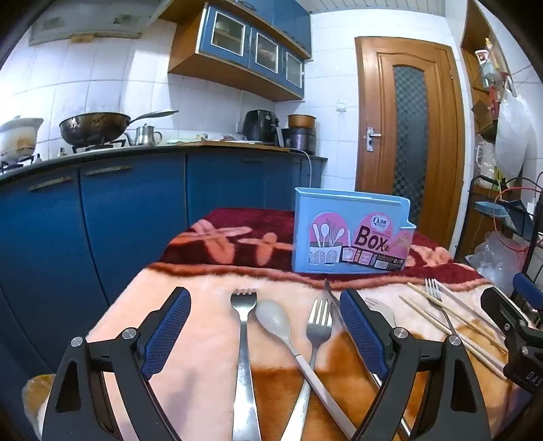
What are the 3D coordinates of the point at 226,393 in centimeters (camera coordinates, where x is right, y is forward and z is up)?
(-2.8, 11.2, -11.2)

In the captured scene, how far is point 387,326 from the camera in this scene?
71 millimetres

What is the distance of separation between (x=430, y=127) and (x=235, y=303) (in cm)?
166.3

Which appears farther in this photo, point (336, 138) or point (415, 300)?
point (336, 138)

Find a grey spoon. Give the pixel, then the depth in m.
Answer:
(275, 317), 0.180 m

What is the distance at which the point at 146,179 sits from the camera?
577 mm

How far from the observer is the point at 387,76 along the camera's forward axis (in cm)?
103.0

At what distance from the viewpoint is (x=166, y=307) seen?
0.085 metres

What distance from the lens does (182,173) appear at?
682 mm

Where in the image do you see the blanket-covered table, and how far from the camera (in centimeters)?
(210, 322), 17.9 centimeters

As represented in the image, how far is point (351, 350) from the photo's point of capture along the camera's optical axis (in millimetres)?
150

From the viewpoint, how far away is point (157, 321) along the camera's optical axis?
0.075m

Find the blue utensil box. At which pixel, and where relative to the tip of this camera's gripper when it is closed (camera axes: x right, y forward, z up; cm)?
[353,234], offset (11.3, 12.8, 3.2)

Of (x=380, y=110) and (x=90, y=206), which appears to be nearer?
(x=90, y=206)

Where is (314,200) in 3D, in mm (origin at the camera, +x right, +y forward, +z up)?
(58, 250, 39)

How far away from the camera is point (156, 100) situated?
0.905 m

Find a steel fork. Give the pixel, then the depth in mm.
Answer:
[245,339], 153 mm

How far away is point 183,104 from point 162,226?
874 mm

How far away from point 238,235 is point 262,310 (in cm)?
21.9

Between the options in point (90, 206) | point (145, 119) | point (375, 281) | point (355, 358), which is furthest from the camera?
point (145, 119)

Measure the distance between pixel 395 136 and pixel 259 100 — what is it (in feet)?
3.724
